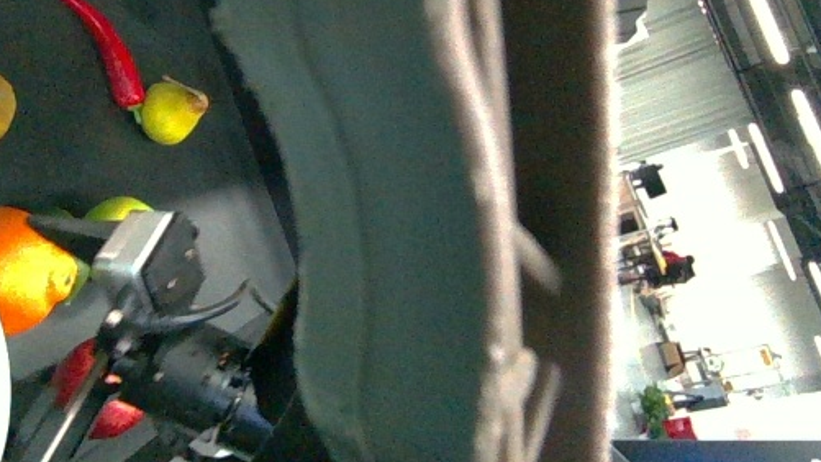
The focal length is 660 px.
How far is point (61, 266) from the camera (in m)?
0.467
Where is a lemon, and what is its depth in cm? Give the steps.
Location: (174, 107)
Edge pixels: (156, 141), (184, 86)
Size in the image = sqrt((184 - 156)^2 + (141 - 86)^2) = 62 px
Real size: about 7.1 cm
Distance = focal length * real size / size in the image = 660 * 7.1 / 62 = 75.6 cm
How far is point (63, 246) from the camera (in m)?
0.468
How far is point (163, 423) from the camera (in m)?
0.435
